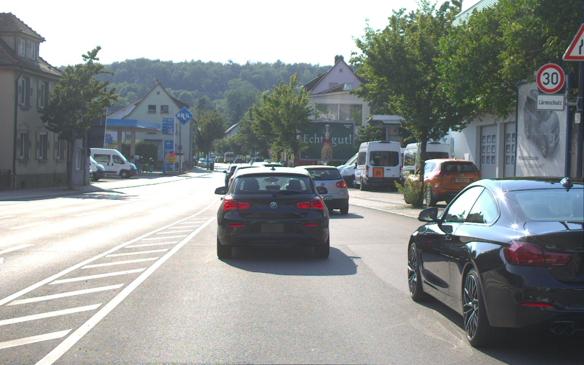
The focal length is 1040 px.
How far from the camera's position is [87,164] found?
67.5 m

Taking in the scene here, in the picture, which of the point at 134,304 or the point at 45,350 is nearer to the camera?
the point at 45,350

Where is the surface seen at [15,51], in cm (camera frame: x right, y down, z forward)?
(-1473, -676, 5590)

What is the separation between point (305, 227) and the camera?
1540 cm

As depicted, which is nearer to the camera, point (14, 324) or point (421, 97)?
point (14, 324)

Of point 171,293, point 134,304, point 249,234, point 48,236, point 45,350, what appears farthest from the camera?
point 48,236

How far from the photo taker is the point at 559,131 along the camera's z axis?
23.7 m

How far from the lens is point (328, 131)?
71.9m

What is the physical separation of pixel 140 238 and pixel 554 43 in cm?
1031

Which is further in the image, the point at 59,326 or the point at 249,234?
the point at 249,234

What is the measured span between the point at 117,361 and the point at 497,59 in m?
18.9

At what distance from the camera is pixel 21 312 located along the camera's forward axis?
35.5 ft

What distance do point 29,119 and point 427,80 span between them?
95.8 feet

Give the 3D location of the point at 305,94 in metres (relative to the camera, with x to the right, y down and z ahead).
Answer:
(1.03, -5.67, 70.61)

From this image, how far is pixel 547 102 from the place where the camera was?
829 inches

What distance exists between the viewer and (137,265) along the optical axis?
610 inches

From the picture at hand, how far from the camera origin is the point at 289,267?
15260 millimetres

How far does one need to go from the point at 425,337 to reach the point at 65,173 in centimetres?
5488

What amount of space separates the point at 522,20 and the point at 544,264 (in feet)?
58.6

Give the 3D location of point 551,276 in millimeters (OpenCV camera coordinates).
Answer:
(1873, 698, 7457)

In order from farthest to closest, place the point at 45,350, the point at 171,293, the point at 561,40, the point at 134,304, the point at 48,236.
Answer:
the point at 561,40, the point at 48,236, the point at 171,293, the point at 134,304, the point at 45,350

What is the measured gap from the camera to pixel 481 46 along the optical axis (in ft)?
83.6

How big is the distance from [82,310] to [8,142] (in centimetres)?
4609
